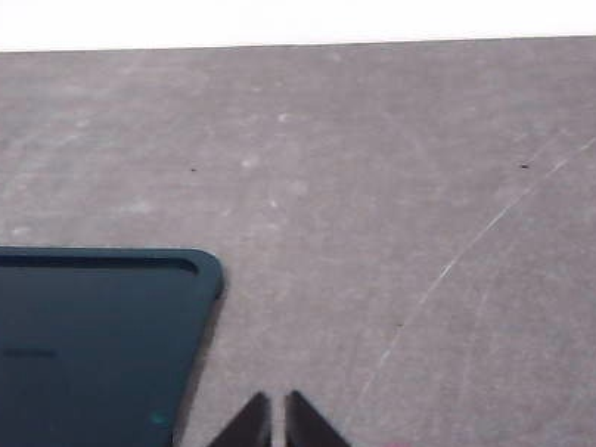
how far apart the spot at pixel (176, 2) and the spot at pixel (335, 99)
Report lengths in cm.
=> 23.4 centimeters.
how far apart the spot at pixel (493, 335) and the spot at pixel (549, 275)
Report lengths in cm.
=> 6.0 centimeters.
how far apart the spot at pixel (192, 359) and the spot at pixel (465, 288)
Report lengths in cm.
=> 14.3 centimeters.
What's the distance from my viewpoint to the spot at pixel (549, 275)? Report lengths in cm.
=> 34.8 centimeters.
